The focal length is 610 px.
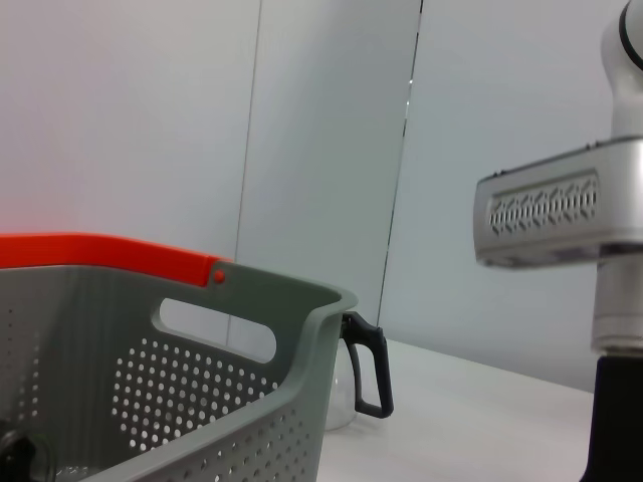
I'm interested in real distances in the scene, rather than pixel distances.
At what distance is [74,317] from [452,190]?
647 millimetres

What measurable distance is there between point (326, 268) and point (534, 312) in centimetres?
32.5

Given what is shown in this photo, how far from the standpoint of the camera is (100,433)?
47.6cm

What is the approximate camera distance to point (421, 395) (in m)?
0.759

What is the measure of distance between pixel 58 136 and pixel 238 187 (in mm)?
225

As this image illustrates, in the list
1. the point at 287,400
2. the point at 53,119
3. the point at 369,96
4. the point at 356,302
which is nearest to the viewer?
the point at 287,400

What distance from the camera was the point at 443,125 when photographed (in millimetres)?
954

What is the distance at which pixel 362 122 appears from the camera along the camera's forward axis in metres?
0.872

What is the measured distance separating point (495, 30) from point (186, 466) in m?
0.841

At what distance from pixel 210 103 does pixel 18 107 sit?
0.200 metres

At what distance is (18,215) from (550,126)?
2.363ft

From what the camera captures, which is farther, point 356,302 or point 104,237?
point 104,237

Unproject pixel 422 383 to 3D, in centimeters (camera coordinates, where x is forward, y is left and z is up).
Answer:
(80.7, -14.1, -18.1)

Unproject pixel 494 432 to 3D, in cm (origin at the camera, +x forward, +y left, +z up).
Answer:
(67.6, -19.7, -20.5)

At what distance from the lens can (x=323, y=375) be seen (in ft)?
1.110

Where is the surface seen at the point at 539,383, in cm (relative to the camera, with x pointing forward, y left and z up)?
(86.7, -31.4, -19.4)

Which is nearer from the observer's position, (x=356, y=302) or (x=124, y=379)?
(x=356, y=302)

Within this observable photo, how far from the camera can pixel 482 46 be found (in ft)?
3.012

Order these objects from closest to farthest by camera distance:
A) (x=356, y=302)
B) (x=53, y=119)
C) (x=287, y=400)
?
(x=287, y=400), (x=356, y=302), (x=53, y=119)

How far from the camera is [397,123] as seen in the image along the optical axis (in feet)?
3.182

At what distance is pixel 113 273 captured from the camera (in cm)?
47.1

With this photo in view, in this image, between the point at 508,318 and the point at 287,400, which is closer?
the point at 287,400

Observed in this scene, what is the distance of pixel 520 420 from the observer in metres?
0.724
